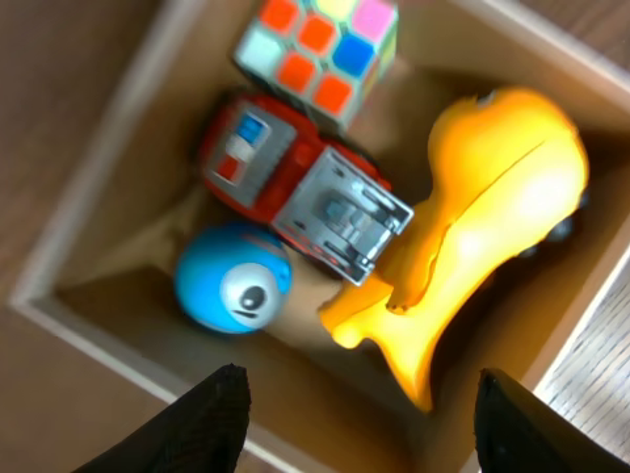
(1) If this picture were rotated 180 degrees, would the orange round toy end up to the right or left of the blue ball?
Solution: Left.
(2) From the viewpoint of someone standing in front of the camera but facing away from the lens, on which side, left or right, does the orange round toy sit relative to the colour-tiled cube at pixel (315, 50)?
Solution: Right.
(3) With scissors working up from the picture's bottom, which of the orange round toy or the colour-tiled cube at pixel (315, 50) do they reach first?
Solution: The orange round toy.
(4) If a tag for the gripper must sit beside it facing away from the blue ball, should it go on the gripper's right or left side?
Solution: Right.
